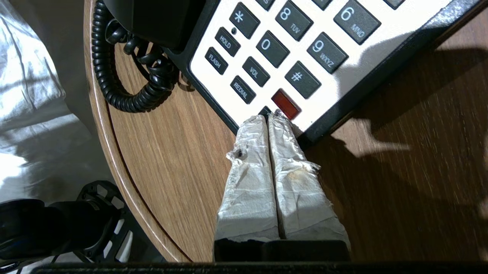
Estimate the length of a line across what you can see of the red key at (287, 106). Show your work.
Physical size ≈ 1.5 cm
Opposite edges: (275, 93), (296, 116)
Apparent size = sqrt((296 - 275)^2 + (116 - 93)^2) = 31 px
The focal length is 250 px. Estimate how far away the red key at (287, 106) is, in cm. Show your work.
Distance = focal length * physical size / apparent size = 250 * 1.5 / 31 = 12.1 cm
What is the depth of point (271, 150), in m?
0.104
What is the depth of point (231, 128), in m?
0.142
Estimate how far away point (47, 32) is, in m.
0.346
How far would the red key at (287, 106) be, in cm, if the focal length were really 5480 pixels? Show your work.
Distance = focal length * physical size / apparent size = 5480 * 1.5 / 31 = 265.2 cm
